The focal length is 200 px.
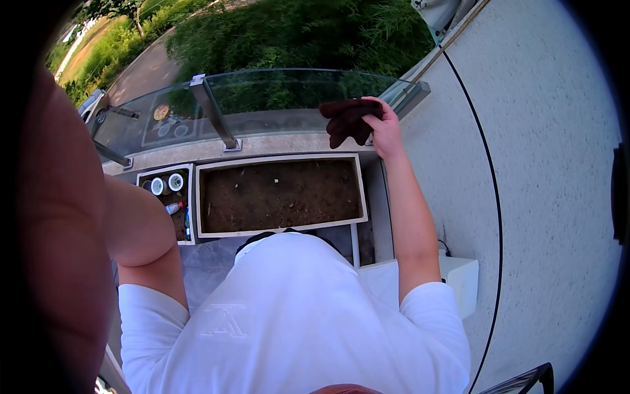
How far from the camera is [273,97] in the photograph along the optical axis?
2.312 metres

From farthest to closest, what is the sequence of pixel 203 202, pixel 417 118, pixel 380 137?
pixel 203 202
pixel 417 118
pixel 380 137

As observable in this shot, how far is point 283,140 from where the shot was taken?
3.712 ft

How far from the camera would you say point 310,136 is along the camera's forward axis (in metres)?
1.183

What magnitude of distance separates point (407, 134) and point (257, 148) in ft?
2.784

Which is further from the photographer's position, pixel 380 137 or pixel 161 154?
pixel 161 154

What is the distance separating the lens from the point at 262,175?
1251 mm

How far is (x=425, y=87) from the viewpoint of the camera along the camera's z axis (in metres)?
0.669

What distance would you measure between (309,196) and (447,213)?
0.821m

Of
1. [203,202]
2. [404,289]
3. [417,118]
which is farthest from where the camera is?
[203,202]

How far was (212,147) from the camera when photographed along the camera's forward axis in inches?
42.49

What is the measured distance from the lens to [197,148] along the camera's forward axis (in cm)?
103.5

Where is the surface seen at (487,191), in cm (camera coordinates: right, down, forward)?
(61.3, -1.2, 55.4)

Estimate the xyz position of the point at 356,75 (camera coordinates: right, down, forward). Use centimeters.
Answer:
(42.0, -140.1, 205.0)

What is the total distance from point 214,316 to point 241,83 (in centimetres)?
281.9

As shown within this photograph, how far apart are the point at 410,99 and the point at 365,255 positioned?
4.007ft

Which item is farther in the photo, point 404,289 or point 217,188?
point 217,188

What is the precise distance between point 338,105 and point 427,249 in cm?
34.5

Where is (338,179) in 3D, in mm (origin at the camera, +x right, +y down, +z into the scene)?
(120, -100, 1318)

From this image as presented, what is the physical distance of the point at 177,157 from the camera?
102.9 cm

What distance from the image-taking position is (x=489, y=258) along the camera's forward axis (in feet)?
1.730

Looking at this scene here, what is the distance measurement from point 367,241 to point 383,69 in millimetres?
1857

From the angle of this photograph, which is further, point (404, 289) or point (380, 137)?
point (380, 137)
